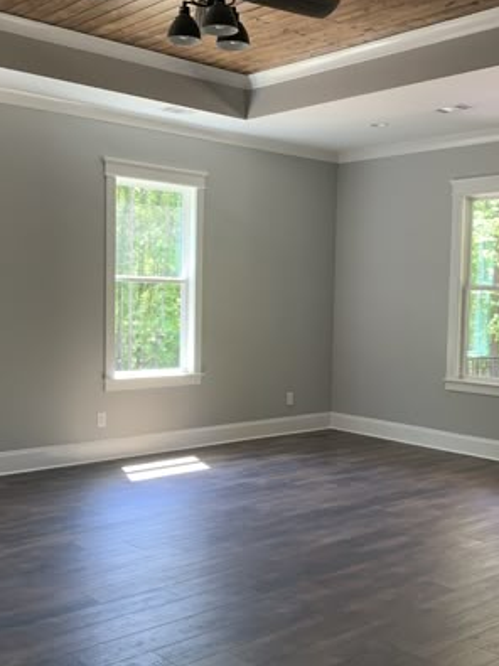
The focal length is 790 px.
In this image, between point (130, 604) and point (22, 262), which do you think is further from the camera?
point (22, 262)

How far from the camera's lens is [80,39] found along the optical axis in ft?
16.9

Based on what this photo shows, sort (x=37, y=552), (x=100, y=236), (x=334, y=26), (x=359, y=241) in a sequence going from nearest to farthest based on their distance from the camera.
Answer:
(x=37, y=552) → (x=334, y=26) → (x=100, y=236) → (x=359, y=241)

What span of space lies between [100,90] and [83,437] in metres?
2.60

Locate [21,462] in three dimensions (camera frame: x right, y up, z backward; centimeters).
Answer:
(-168, -95, -576)

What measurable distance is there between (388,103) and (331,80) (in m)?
0.44

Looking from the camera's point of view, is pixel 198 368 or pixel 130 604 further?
pixel 198 368

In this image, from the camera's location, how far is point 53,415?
5924mm

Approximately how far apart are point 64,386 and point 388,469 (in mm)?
2583

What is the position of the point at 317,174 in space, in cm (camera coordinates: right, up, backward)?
(67, 155, -770)

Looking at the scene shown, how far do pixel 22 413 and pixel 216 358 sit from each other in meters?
1.89

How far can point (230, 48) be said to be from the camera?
3.75 metres

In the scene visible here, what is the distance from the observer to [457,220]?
6.89m

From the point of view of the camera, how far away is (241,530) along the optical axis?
14.7 feet

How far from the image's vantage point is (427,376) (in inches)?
281

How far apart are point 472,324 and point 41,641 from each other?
4.96 metres

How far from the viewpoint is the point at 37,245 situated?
5766mm

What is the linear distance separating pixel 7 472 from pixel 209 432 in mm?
1912

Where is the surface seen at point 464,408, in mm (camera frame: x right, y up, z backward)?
(1868, -660, -6873)

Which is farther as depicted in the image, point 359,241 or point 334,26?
point 359,241

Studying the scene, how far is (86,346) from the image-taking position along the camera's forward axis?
6.08 metres

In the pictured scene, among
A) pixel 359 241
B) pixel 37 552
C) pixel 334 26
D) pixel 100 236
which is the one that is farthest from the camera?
pixel 359 241

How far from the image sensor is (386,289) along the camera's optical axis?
24.6 feet
